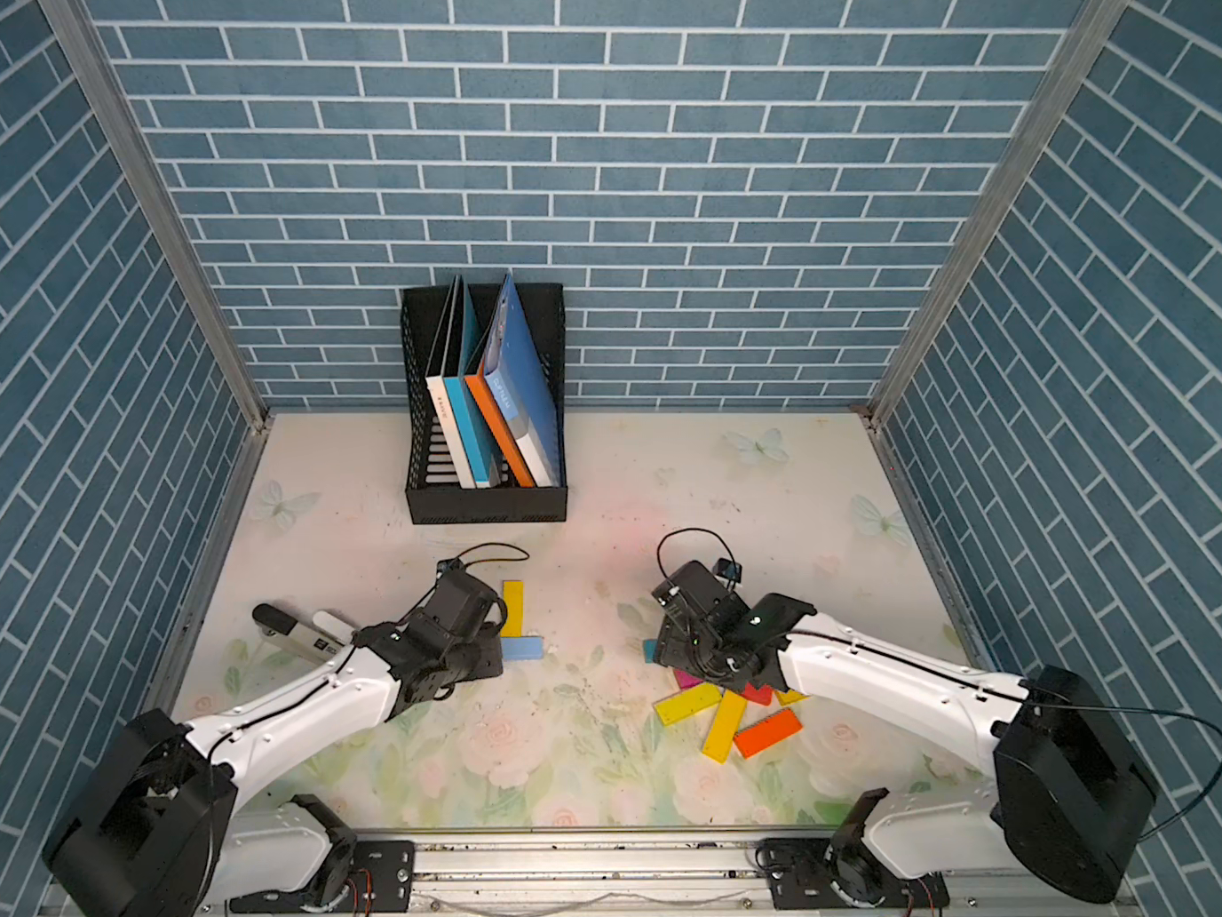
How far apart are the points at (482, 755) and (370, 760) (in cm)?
14.4
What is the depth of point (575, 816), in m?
0.80
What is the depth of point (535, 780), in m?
0.83
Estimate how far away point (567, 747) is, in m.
0.85
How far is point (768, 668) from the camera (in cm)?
61.1
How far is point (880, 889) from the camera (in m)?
0.67
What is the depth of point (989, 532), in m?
0.98
